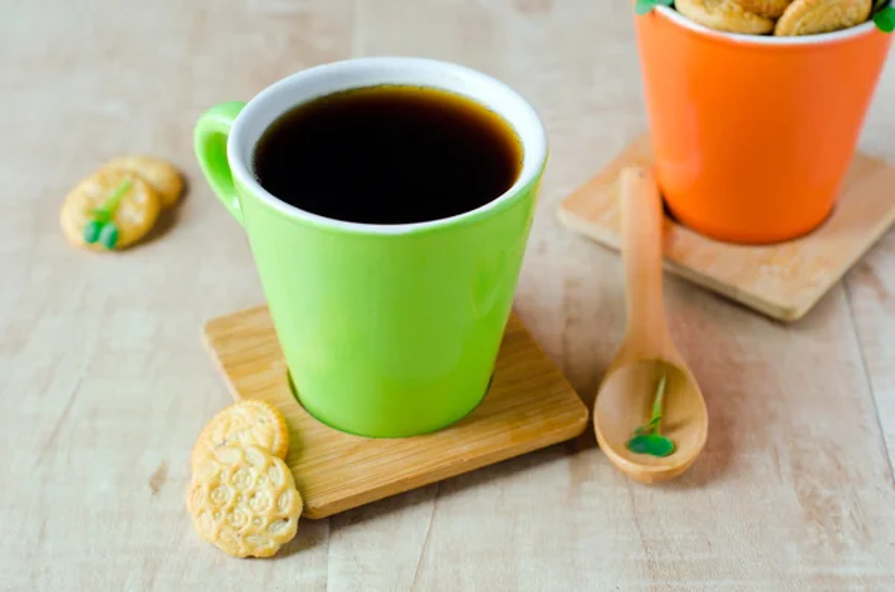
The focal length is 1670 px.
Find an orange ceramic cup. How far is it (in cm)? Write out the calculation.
Position in the image: (755, 121)
Edges: (651, 130), (865, 112)
Size in pixels = √((865 − 651)² + (130 − 112)²) = 215 px
True size ≈ 7.0 cm
Distance from the camera = focal length × true size ÷ size in pixels = 1670 × 7.0 ÷ 215 = 54.4 cm
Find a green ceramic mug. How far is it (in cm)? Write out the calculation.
Position in the image: (381, 279)
Edges: (312, 67), (437, 428)
Size in pixels = √((437 − 312)² + (428 − 67)²) = 382 px
True size ≈ 10.7 cm
Distance from the camera = focal length × true size ÷ size in pixels = 1670 × 10.7 ÷ 382 = 46.8 cm
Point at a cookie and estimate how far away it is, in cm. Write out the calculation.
Position in the image: (243, 501)
Edges: (202, 461), (287, 542)
Size in pixels = √((287 − 202)² + (542 − 461)²) = 117 px
True size ≈ 3.3 cm
Distance from the camera = focal length × true size ÷ size in pixels = 1670 × 3.3 ÷ 117 = 47.1 cm
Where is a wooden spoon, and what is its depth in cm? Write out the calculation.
Position in the image: (648, 354)
Edges: (636, 169), (654, 482)
Size in pixels = √((654 − 636)² + (482 − 169)²) = 314 px
True size ≈ 9.8 cm
Distance from the camera = focal length × true size ÷ size in pixels = 1670 × 9.8 ÷ 314 = 52.1 cm
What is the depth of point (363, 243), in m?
0.439
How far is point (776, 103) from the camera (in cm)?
53.1
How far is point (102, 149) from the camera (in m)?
0.638
